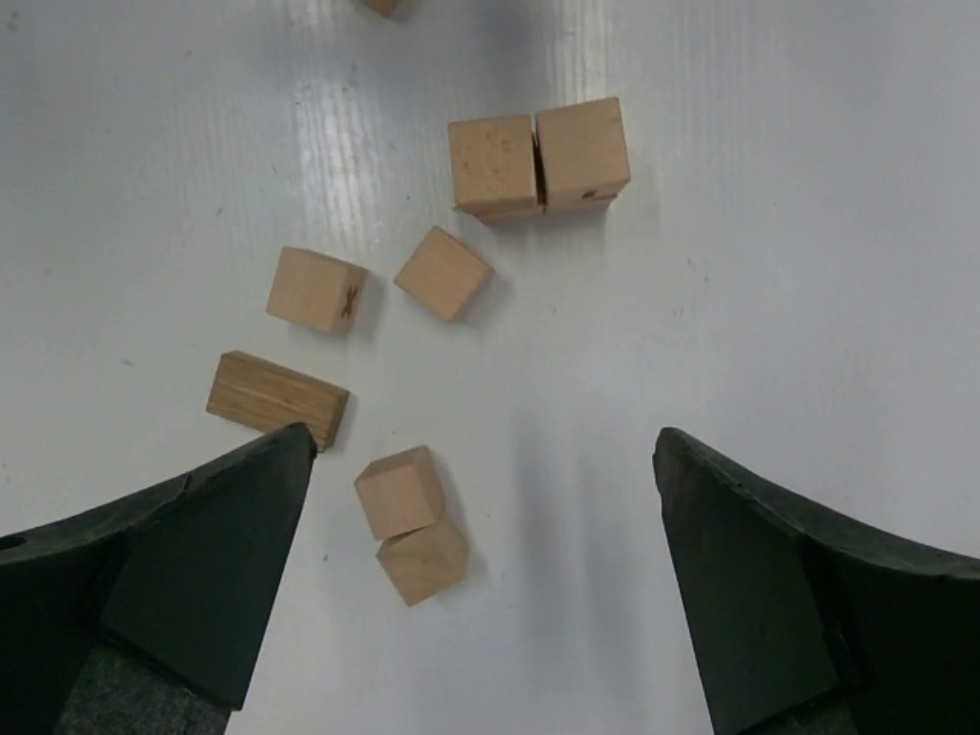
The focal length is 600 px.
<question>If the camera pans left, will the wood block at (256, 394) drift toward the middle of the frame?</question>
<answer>yes</answer>
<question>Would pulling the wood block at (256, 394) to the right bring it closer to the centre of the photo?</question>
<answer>yes</answer>
